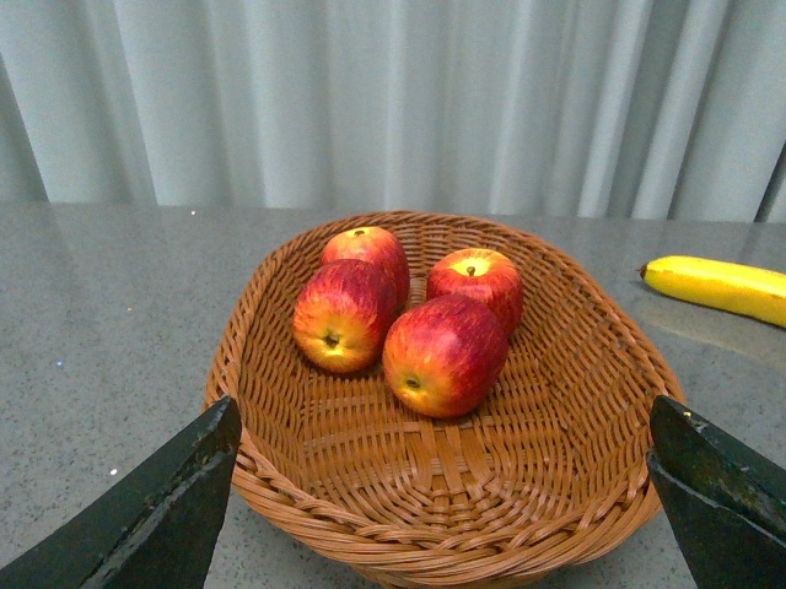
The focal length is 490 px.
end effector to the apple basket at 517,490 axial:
9.0 cm
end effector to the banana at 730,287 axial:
29.5 cm
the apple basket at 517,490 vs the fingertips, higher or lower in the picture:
lower
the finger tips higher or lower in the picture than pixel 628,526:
higher
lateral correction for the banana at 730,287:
right
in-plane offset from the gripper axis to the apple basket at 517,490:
5.5 cm to the right, 13.9 cm down
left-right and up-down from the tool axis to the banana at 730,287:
28.6 cm to the right, 13.2 cm down
